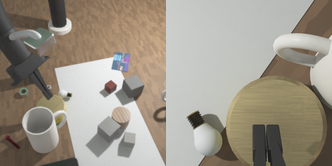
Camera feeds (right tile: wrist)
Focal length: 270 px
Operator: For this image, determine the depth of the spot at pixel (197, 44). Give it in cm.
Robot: 27.4cm
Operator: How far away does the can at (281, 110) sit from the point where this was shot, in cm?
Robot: 22.7cm
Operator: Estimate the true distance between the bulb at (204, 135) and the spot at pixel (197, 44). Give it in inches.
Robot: 3.7in
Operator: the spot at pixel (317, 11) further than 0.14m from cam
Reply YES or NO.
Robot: YES
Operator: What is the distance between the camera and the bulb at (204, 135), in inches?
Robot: 9.5in
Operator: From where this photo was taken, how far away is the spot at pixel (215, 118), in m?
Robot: 0.266m
